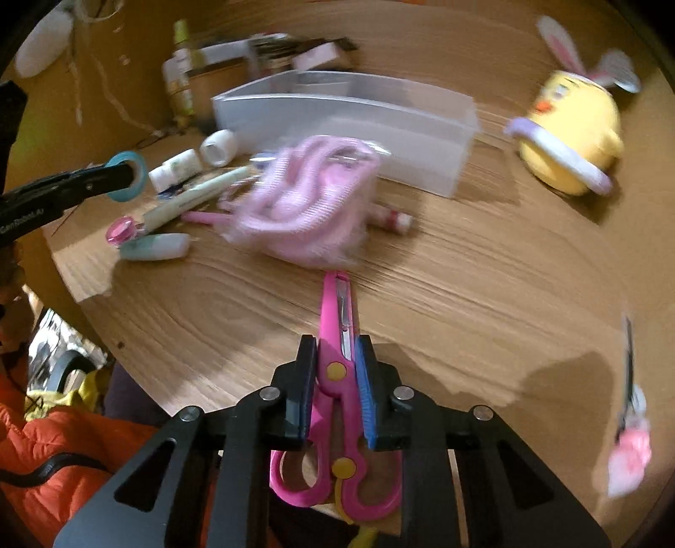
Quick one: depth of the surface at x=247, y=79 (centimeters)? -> I'd say 28.9cm.
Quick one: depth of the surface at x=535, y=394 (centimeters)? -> I'd say 10.7cm.
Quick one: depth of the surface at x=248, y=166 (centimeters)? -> I'd say 25.0cm.
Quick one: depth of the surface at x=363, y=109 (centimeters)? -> I'd say 17.6cm.
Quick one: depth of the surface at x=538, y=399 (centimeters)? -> I'd say 10.5cm.
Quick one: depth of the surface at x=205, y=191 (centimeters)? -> I'd say 19.5cm.
